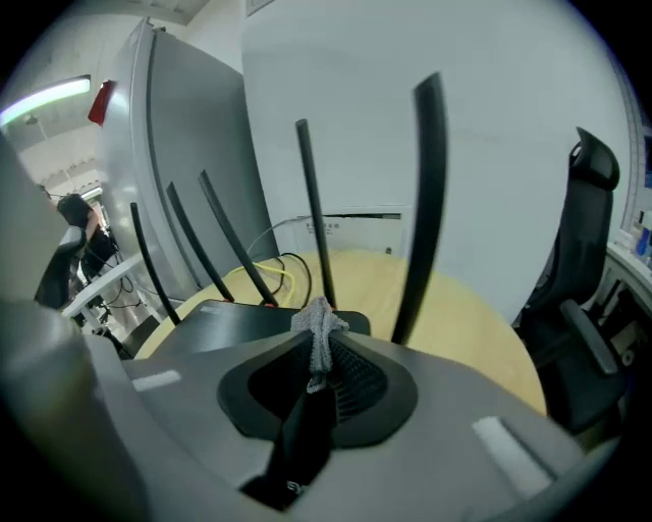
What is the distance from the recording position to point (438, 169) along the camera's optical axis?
4.5cm

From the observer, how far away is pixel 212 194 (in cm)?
14.1

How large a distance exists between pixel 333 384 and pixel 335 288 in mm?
171

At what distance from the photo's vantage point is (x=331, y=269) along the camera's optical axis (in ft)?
1.019

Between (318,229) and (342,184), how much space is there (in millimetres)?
260

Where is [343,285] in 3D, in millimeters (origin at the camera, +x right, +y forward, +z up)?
(32, 260, -49)

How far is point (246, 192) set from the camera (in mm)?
541

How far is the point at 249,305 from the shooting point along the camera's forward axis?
0.584ft

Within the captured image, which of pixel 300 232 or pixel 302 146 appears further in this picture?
pixel 300 232

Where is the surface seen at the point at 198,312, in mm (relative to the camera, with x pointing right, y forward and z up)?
(-176, 171, -76)

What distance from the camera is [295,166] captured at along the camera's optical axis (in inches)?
14.13

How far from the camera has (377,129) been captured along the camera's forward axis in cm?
25.3

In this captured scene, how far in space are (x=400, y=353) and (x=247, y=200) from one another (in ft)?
2.160

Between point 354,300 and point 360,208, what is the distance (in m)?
0.224

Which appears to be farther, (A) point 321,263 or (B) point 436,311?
(B) point 436,311

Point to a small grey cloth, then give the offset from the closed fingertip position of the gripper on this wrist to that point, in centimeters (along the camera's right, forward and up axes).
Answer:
(318, 329), offset (0.2, -0.4, 0.2)

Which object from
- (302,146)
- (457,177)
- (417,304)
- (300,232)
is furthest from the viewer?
(300,232)

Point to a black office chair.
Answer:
(586,297)

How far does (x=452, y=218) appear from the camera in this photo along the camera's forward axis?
275 mm
